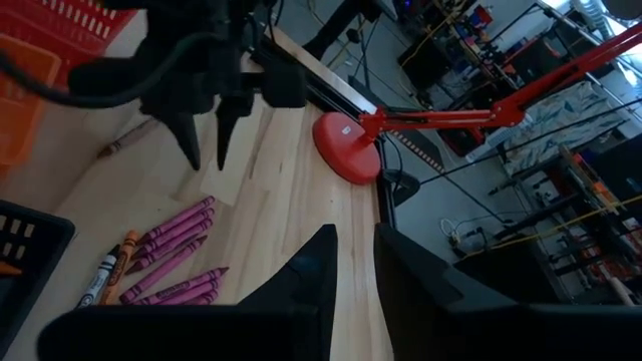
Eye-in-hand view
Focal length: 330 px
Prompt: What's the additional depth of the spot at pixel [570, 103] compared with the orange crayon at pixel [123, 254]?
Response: 170.6 inches

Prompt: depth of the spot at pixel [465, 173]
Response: 149.2 inches

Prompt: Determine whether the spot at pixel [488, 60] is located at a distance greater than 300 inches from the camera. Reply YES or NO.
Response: NO

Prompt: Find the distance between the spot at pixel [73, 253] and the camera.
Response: 9.5 inches

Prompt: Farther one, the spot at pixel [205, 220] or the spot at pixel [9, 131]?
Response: The spot at pixel [205, 220]

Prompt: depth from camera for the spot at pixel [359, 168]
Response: 21.8 inches

